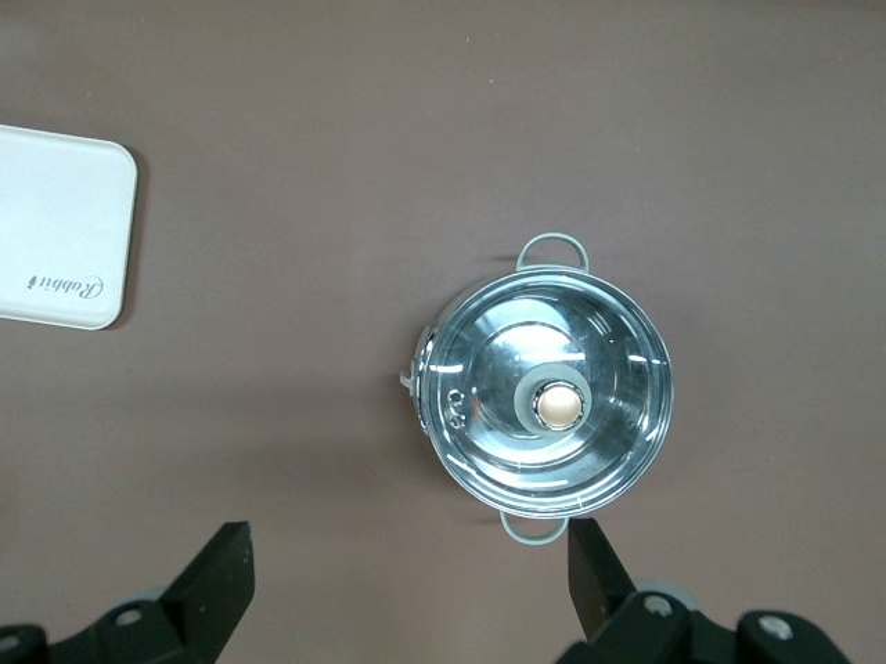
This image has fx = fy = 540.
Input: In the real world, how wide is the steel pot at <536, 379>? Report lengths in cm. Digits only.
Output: 24.5
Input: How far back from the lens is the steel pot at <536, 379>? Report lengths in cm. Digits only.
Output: 47.8
